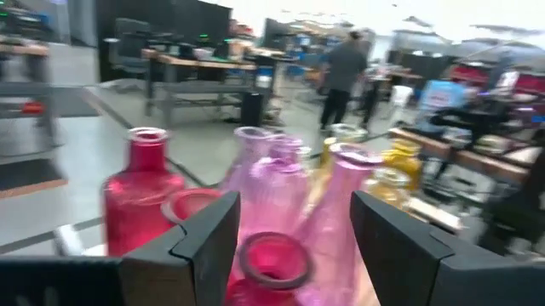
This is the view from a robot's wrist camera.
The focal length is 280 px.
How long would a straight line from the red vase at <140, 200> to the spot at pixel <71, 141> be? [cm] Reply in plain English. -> The straight-line distance between the red vase at <140, 200> and the spot at pixel <71, 141> is 302 cm.
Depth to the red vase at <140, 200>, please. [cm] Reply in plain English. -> The estimated depth of the red vase at <140, 200> from the camera is 19 cm.
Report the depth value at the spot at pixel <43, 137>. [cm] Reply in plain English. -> The distance from the camera to the spot at pixel <43, 137> is 253 cm.
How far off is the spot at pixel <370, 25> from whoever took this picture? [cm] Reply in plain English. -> From the viewpoint of this photo, the spot at pixel <370, 25> is 474 cm away.
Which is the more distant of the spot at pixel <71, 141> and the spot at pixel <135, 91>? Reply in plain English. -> Of the two, the spot at pixel <71, 141> and the spot at pixel <135, 91>, the farther is the spot at pixel <135, 91>.
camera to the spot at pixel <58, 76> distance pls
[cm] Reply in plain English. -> The range from the camera to the spot at pixel <58, 76> is 427 cm.
